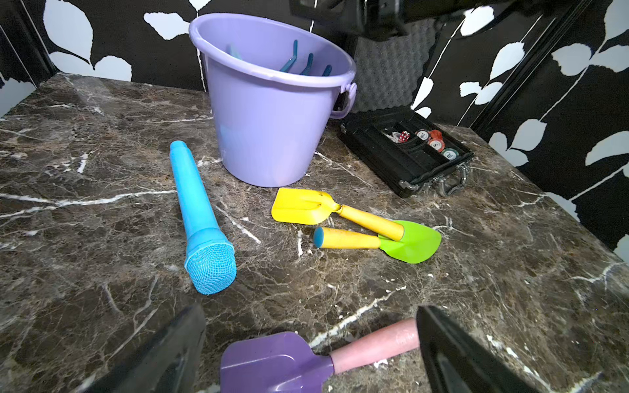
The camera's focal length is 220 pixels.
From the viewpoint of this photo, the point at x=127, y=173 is 312 mm away.
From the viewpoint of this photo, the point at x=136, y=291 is 221 mm away.
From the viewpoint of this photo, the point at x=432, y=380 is 85 mm away.
